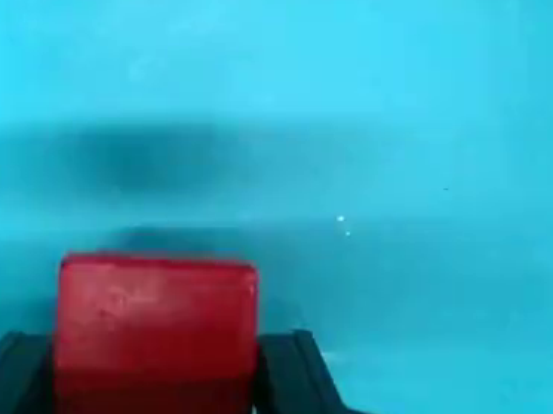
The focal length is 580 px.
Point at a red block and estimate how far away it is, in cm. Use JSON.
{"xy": [157, 356], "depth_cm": 12.5}
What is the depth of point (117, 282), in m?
0.125
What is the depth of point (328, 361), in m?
0.238
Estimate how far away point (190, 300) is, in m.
0.125
